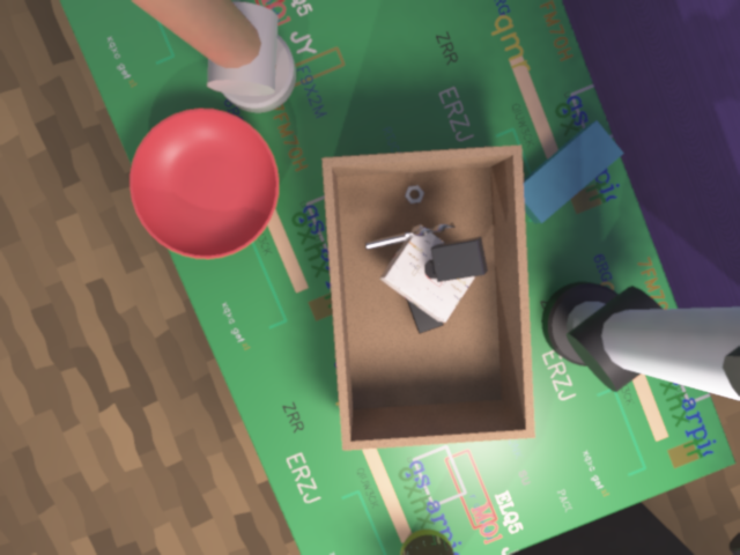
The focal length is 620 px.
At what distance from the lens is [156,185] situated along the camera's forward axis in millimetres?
726

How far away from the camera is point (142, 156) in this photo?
70.7 centimetres

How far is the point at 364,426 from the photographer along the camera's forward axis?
690mm

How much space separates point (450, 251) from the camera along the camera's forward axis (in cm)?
63.0

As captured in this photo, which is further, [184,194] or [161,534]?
[161,534]

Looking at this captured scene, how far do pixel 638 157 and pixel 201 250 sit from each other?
0.84 metres

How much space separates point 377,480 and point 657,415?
354 millimetres

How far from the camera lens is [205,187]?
736 millimetres

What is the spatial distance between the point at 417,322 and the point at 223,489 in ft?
3.68

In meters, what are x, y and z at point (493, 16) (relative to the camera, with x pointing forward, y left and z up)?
(0.728, -0.145, 0.306)

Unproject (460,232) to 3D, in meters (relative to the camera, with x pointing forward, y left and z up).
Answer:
(0.743, -0.109, 0.053)

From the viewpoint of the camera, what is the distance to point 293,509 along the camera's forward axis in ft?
2.52

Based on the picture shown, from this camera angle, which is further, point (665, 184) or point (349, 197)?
point (665, 184)

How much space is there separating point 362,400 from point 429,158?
309 mm

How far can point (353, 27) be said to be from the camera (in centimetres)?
72.8

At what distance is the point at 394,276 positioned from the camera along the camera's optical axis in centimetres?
67.7

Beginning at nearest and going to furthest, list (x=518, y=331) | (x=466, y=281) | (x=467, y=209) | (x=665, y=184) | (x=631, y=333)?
(x=631, y=333), (x=518, y=331), (x=466, y=281), (x=467, y=209), (x=665, y=184)
